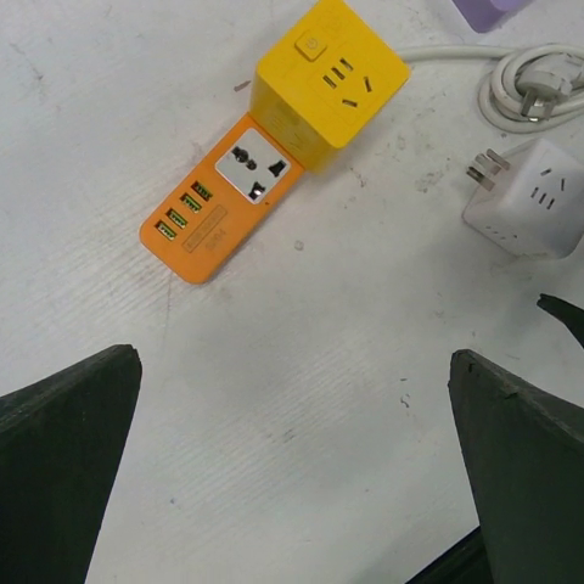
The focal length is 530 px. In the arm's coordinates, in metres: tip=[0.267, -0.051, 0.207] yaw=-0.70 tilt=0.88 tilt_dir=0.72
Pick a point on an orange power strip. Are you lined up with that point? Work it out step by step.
Orange power strip: at (212, 212)
Where the gripper would land, going straight down: (253, 318)
Offset right in the image ~ -0.026 m
Offset up in the image ~ 0.065 m
Image right, in the arm's axes = (cos(yaw), sin(yaw)) = (cos(-0.70), sin(-0.70)) = (0.765, -0.644)
Image up, in the arm's axes = (-sin(yaw), cos(yaw)) = (0.644, 0.765)
Move = offset right * image right + offset up * image up = -0.026 * (0.765, -0.644) + 0.065 * (0.644, 0.765) = (0.022, 0.066) m
Goal = tip + move = (0.267, -0.051) + (0.022, 0.066) = (0.289, 0.015) m
Distance to move = sqrt(0.022**2 + 0.066**2) = 0.070 m
Lined up (within 0.02 m)? 0.070 >= 0.02, so no
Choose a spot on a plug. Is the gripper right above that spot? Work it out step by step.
Plug: at (538, 197)
Where the gripper would land, going straight down: (253, 318)
Offset right in the image ~ 0.167 m
Offset up in the image ~ 0.075 m
Image right, in the arm's axes = (cos(yaw), sin(yaw)) = (cos(-0.70), sin(-0.70)) = (0.765, -0.644)
Image up, in the arm's axes = (-sin(yaw), cos(yaw)) = (0.644, 0.765)
Move = offset right * image right + offset up * image up = 0.167 * (0.765, -0.644) + 0.075 * (0.644, 0.765) = (0.176, -0.050) m
Goal = tip + move = (0.267, -0.051) + (0.176, -0.050) = (0.443, -0.101) m
Distance to move = sqrt(0.176**2 + (-0.050)**2) = 0.183 m
Lined up (within 0.02 m)? 0.183 >= 0.02, so no
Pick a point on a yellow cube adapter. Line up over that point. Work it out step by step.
Yellow cube adapter: at (333, 72)
Where the gripper would land, going straight down: (253, 318)
Offset right in the image ~ 0.034 m
Offset up in the image ~ 0.127 m
Image right, in the arm's axes = (cos(yaw), sin(yaw)) = (cos(-0.70), sin(-0.70)) = (0.765, -0.644)
Image up, in the arm's axes = (-sin(yaw), cos(yaw)) = (0.644, 0.765)
Move = offset right * image right + offset up * image up = 0.034 * (0.765, -0.644) + 0.127 * (0.644, 0.765) = (0.108, 0.075) m
Goal = tip + move = (0.267, -0.051) + (0.108, 0.075) = (0.375, 0.024) m
Distance to move = sqrt(0.108**2 + 0.075**2) = 0.131 m
Lined up before moving (within 0.02 m)? 0.131 >= 0.02, so no
